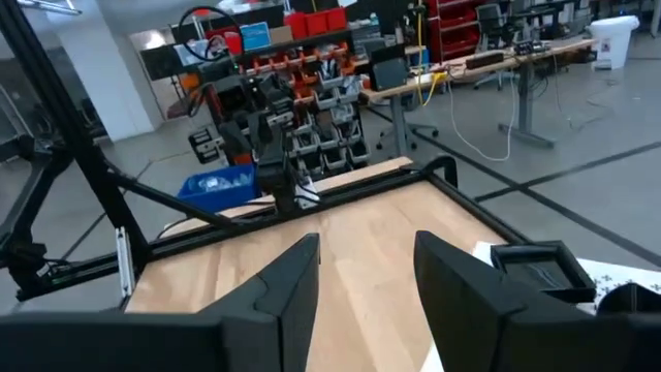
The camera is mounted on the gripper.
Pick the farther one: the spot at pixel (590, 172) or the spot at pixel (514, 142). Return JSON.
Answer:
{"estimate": "spot at pixel (514, 142)"}
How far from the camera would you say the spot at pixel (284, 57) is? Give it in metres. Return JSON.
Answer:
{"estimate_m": 2.24}
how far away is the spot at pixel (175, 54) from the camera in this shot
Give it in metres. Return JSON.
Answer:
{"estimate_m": 2.79}
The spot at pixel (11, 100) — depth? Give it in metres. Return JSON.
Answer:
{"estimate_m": 4.44}
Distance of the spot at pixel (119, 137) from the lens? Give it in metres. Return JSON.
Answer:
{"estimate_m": 5.42}
